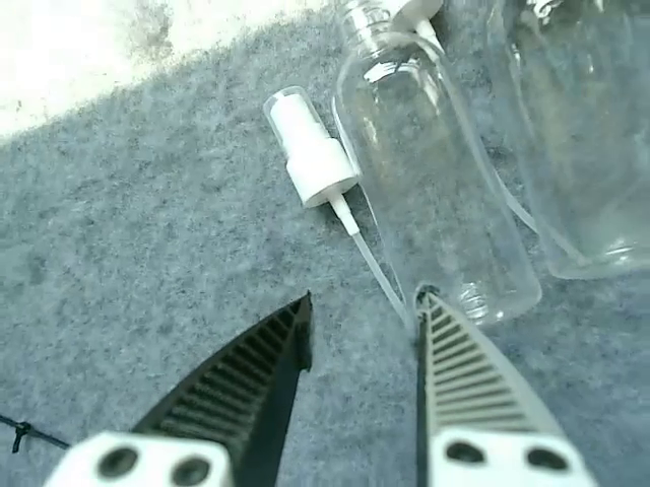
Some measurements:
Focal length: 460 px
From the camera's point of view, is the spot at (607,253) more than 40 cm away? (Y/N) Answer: N.
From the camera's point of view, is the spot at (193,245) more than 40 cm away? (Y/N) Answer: N.
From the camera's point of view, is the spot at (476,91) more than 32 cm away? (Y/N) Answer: N.
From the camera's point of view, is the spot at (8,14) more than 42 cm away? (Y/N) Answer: N.
